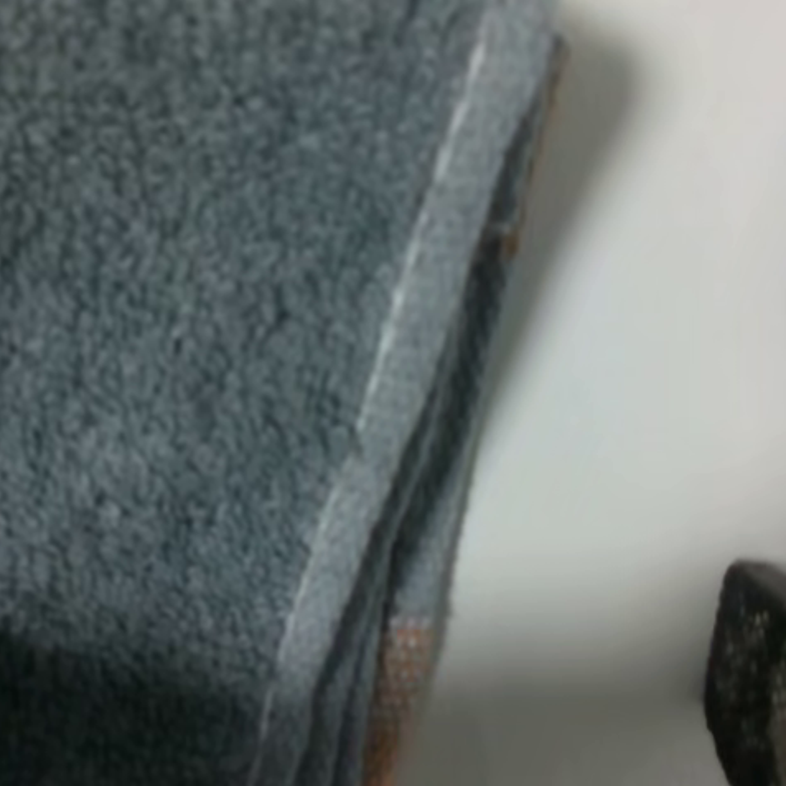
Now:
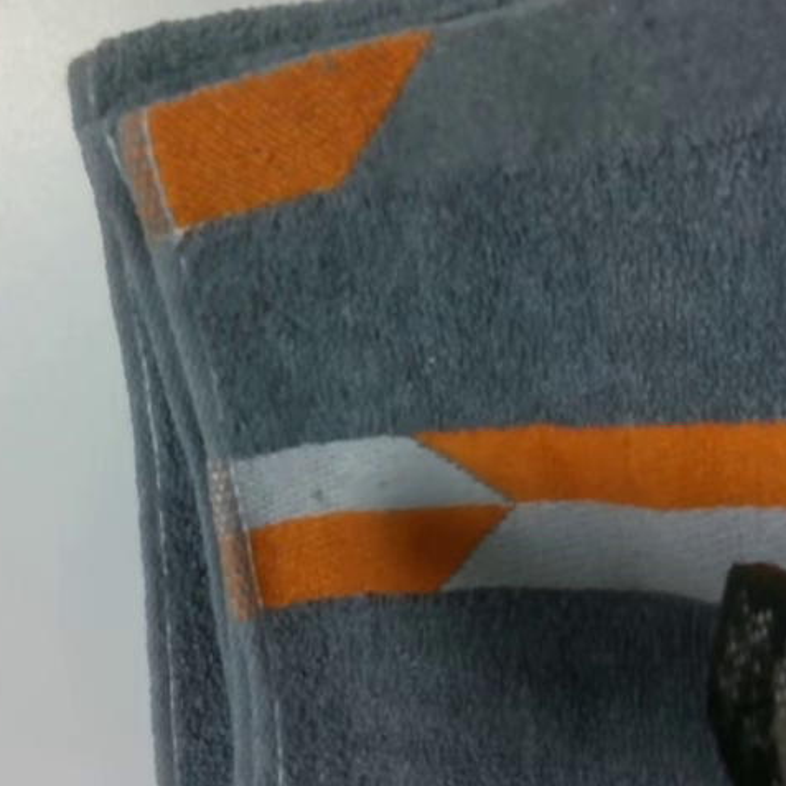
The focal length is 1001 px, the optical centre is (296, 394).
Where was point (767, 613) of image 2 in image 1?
on the gripper
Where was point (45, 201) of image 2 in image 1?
out of view
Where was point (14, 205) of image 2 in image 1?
out of view
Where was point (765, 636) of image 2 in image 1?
on the gripper
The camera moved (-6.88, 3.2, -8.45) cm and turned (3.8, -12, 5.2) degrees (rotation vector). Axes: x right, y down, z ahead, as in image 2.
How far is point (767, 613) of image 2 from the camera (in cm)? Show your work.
Same point in image 1: it moves with the camera, so can't triangulate
Estimated depth: about 11.8 cm
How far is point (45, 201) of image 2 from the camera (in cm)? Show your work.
Same point in image 1: out of view, so can't triangulate
Estimated depth: about 20.2 cm
